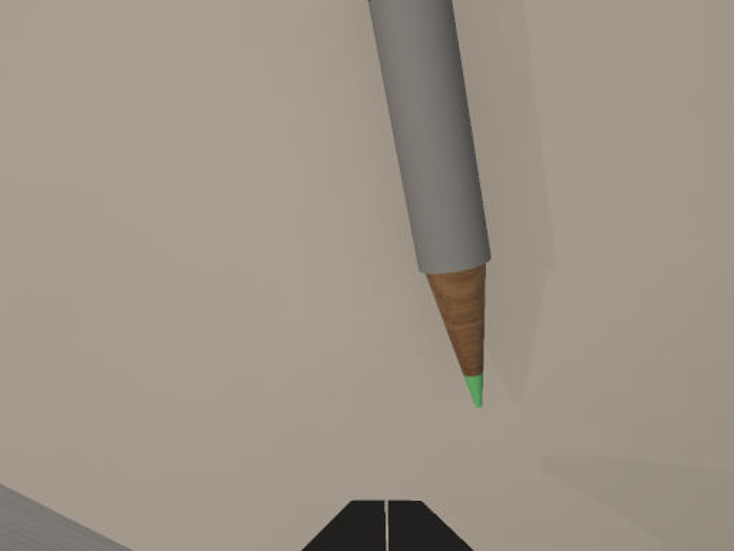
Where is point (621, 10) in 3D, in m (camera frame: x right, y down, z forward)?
(0.061, -0.063, 0.116)

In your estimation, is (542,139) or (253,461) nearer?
(542,139)

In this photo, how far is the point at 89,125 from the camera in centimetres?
12.4

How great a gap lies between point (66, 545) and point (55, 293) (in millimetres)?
83

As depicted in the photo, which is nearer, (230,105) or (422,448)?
(230,105)

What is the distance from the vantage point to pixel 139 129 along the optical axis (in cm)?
12.4

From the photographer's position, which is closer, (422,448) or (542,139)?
(542,139)

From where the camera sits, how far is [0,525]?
152 millimetres

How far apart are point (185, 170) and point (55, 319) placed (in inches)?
2.25

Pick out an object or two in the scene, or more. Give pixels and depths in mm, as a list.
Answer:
- marker (437, 165): 108 mm

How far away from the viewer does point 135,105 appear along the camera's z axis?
0.12 m

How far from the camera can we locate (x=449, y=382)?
139mm

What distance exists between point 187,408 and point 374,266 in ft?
0.23

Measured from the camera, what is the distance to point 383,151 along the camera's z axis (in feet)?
0.41

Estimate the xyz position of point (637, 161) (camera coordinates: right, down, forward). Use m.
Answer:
(0.069, -0.029, 0.124)

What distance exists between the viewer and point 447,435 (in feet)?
0.47

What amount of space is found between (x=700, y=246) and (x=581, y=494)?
7.9cm

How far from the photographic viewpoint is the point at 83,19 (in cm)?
11.8
